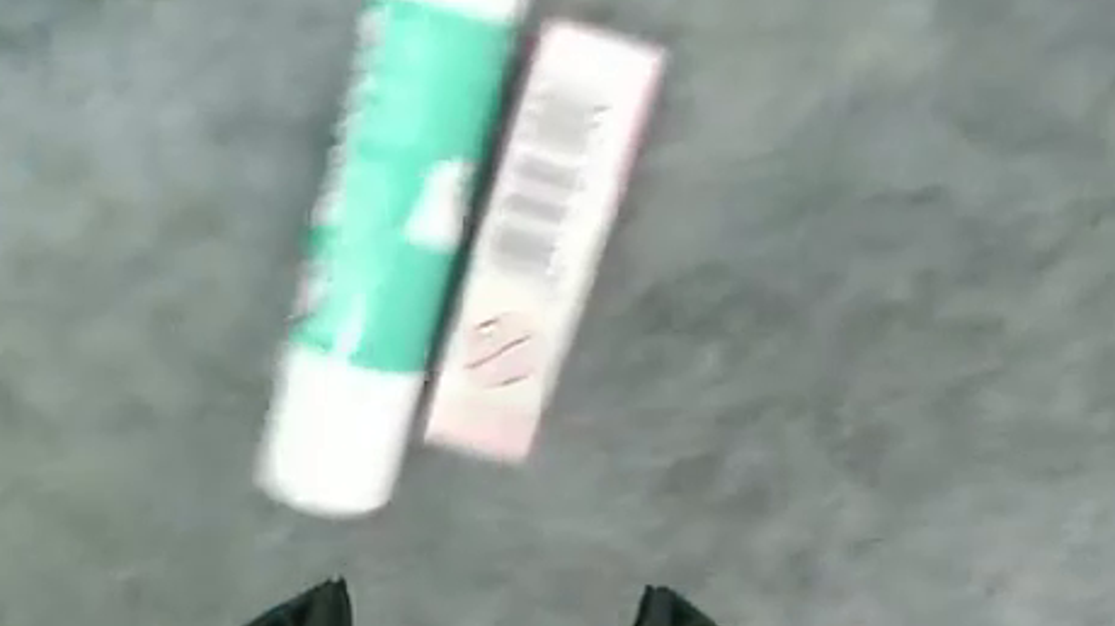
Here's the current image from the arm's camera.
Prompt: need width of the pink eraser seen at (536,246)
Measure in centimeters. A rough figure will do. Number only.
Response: 2

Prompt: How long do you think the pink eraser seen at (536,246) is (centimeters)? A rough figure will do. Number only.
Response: 6

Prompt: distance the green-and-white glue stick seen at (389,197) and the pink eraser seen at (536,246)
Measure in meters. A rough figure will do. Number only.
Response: 0.02

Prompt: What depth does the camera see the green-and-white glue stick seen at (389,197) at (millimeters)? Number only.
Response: 152

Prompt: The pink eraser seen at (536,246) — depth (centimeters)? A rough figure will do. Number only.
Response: 16

